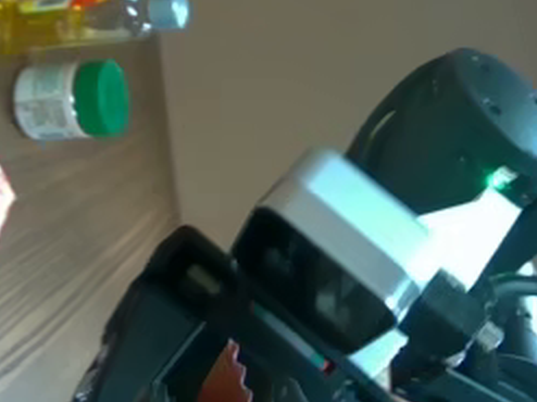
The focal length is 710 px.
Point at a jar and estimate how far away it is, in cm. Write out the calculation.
Pixel: (68, 94)
Edge pixels: (14, 104), (126, 97)
Size in pixels = sqrt((126 - 14)^2 + (104 - 97)^2) = 112 px
Real size ≈ 9.7 cm
Depth = focal length * real size / size in pixels = 710 * 9.7 / 112 = 61.5 cm
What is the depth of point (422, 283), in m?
0.156
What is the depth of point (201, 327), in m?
0.199
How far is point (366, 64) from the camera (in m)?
0.931
